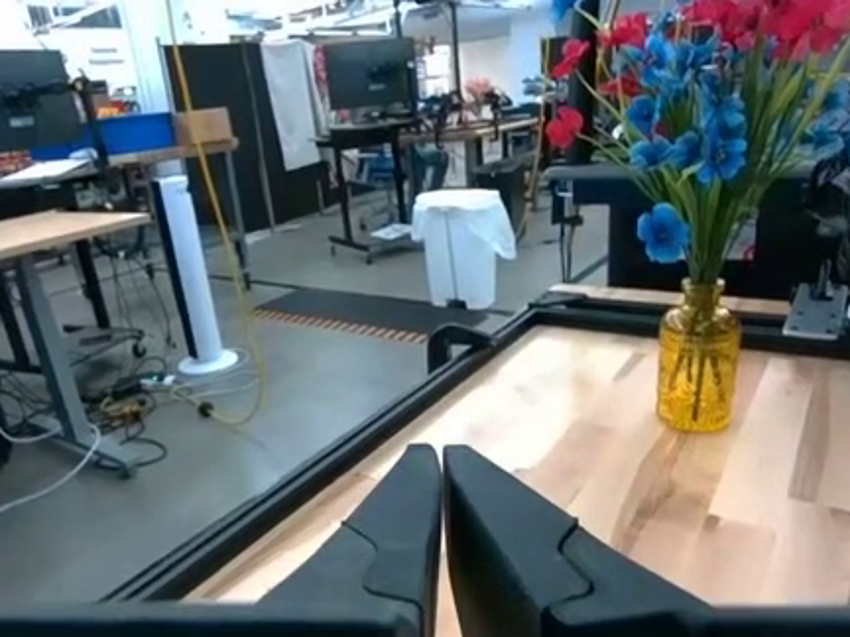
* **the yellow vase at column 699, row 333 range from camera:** 0.532 metres.
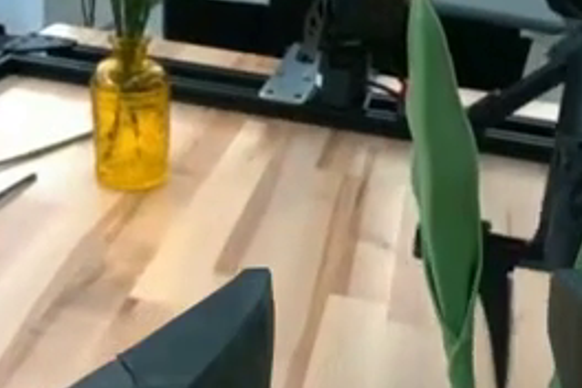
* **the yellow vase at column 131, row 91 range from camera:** 0.569 metres.
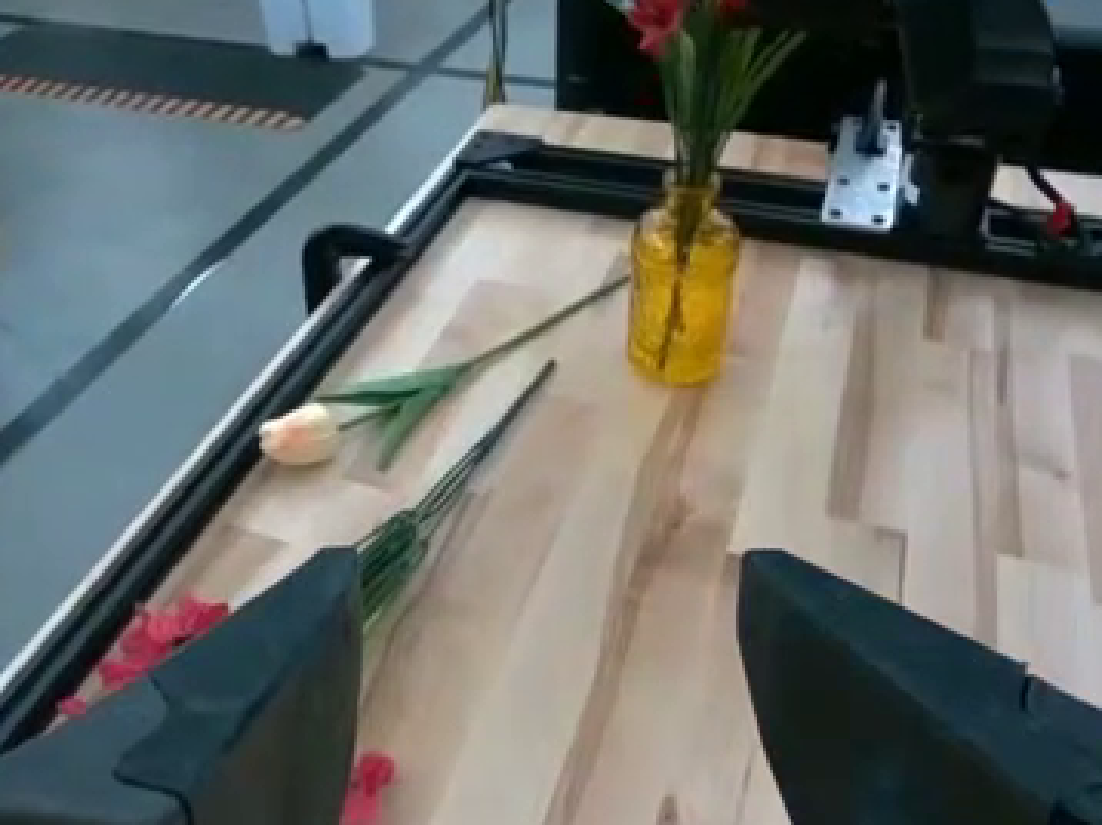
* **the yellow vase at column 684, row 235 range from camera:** 0.580 metres.
